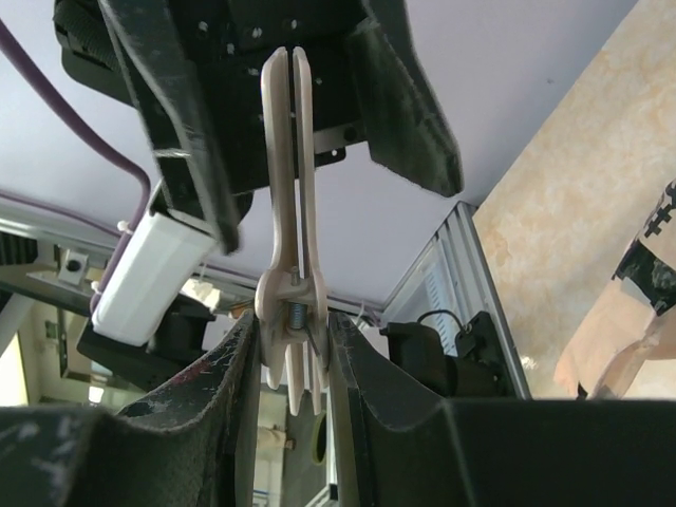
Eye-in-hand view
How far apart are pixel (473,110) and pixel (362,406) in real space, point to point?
24.9 inches
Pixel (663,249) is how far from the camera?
8.3 inches
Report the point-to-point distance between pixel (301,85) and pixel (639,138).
17.5 inches
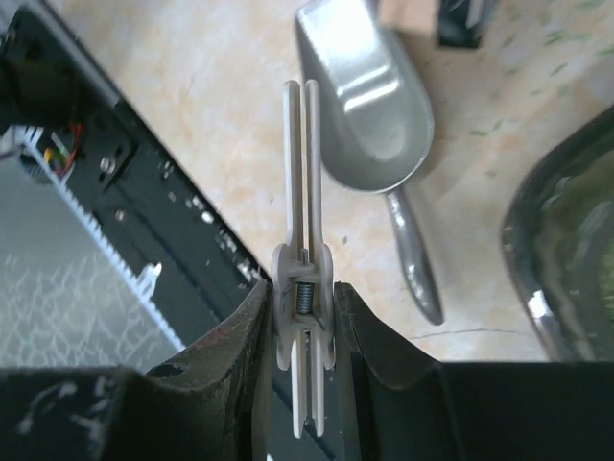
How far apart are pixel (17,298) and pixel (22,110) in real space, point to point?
10.2 inches
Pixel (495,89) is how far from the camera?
10.6 inches
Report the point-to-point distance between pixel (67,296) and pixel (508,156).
18.4 inches
